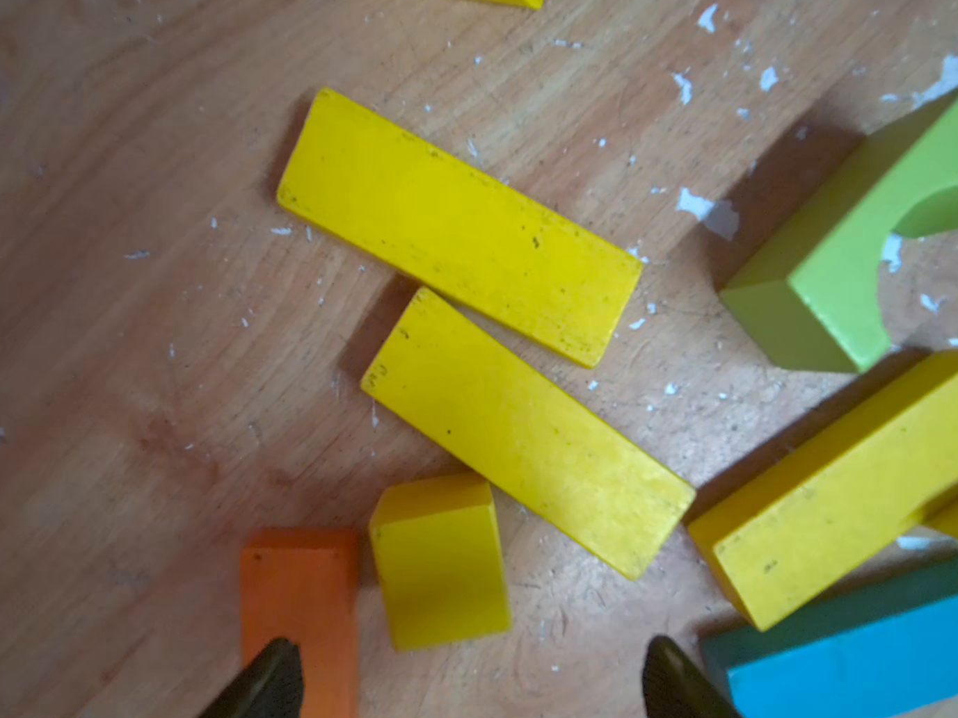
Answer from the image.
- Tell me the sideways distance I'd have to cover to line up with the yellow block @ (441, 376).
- left: 7 mm
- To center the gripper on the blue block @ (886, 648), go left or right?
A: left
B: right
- B
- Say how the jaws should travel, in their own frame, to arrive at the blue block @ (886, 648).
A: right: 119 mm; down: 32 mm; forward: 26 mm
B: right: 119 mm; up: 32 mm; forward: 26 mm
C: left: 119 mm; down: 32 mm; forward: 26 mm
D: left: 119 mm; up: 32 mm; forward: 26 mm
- A
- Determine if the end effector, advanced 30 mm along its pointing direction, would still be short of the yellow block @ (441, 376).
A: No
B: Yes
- B
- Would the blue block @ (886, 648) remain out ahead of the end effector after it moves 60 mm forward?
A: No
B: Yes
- A
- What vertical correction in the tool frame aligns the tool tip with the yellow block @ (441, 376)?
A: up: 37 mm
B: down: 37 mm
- A
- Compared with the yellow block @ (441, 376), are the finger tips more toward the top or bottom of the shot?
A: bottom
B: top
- A
